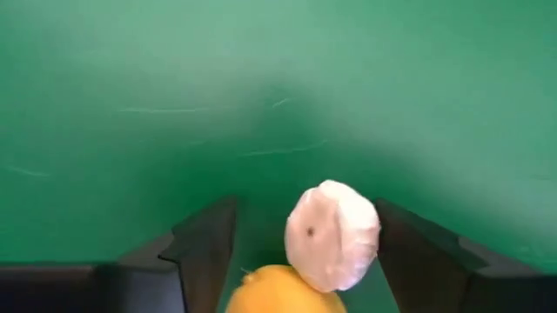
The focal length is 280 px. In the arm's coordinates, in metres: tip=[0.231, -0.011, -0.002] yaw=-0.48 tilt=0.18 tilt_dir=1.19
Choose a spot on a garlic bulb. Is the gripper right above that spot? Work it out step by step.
Garlic bulb: pixel (333, 235)
Going straight down, the gripper lands at: (307, 206)
Offset right in the picture ≈ 0.008 m
Offset up in the picture ≈ -0.004 m
Picture right, in the arm's axes = (cos(yaw), sin(yaw)) = (cos(-0.48), sin(-0.48)) = (0.887, -0.462)
Picture up, in the arm's axes = (-sin(yaw), cos(yaw)) = (0.462, 0.887)
Move = offset right * picture right + offset up * picture up = 0.008 * (0.887, -0.462) + (-0.004) * (0.462, 0.887) = (0.005, -0.007) m
New position = tip + move = (0.231, -0.011) + (0.005, -0.007) = (0.236, -0.018) m
Length of the move = sqrt(0.005^2 + (-0.007)^2) = 0.009 m
Lined up (within 0.02 m)? 0.009 < 0.02, so yes
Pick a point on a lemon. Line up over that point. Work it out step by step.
Lemon: pixel (283, 291)
Going straight down, the gripper lands at: (307, 206)
Offset right in the picture ≈ -0.009 m
Offset up in the picture ≈ -0.025 m
Picture right, in the arm's axes = (cos(yaw), sin(yaw)) = (cos(-0.48), sin(-0.48)) = (0.887, -0.462)
Picture up, in the arm's axes = (-sin(yaw), cos(yaw)) = (0.462, 0.887)
Move = offset right * picture right + offset up * picture up = -0.009 * (0.887, -0.462) + (-0.025) * (0.462, 0.887) = (-0.020, -0.018) m
New position = tip + move = (0.231, -0.011) + (-0.020, -0.018) = (0.211, -0.029) m
Length of the move = sqrt((-0.020)^2 + (-0.018)^2) = 0.027 m
Lined up before moving (within 0.02 m)? 0.027 >= 0.02, so no
